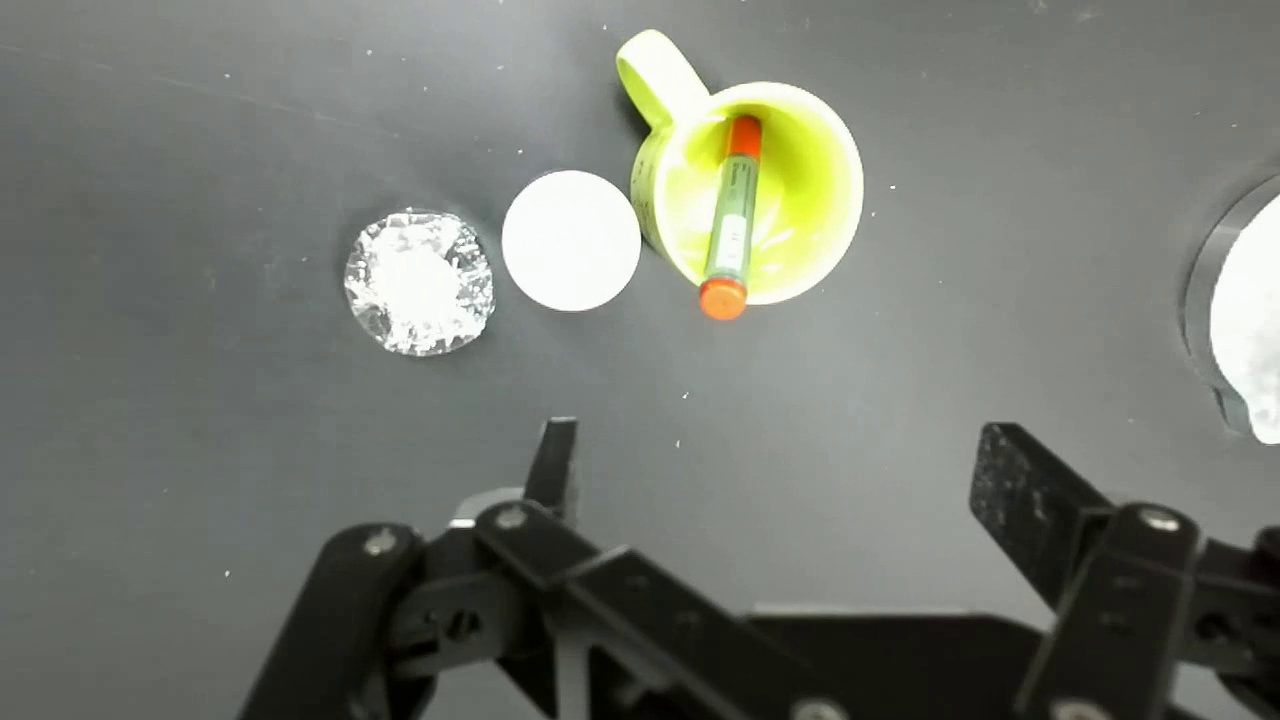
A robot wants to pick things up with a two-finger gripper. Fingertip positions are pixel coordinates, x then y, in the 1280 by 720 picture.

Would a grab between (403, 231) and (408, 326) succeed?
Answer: No

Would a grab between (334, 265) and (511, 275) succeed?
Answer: No

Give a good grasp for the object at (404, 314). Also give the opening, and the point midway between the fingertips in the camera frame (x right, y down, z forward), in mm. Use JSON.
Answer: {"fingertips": [[355, 217], [491, 341]], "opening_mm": 90, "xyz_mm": [-112, -42, 375]}

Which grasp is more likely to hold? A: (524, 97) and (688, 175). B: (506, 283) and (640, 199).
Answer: B

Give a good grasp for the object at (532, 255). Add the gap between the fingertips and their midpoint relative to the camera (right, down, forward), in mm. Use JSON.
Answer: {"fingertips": [[566, 329], [569, 131]], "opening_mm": 82, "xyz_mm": [-32, -55, 308]}

